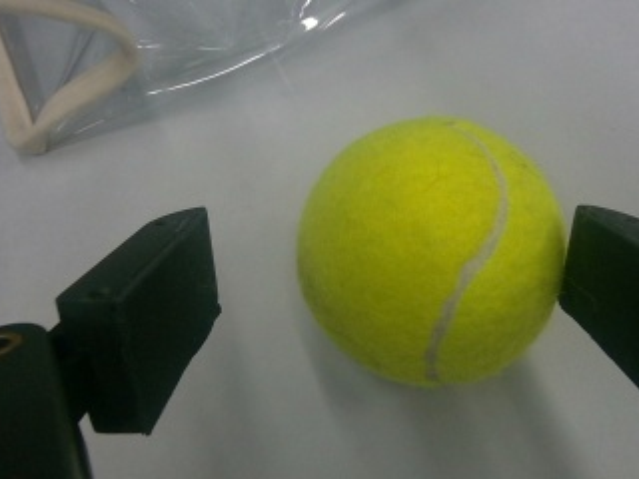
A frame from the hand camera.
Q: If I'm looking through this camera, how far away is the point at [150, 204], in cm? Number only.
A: 16.7
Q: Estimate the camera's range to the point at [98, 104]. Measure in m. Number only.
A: 0.183
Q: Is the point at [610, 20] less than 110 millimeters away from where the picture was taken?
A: No.
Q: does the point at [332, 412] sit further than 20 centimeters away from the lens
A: No.
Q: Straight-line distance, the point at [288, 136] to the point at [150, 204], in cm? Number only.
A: 5.7
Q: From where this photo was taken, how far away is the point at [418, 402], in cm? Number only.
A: 12.7
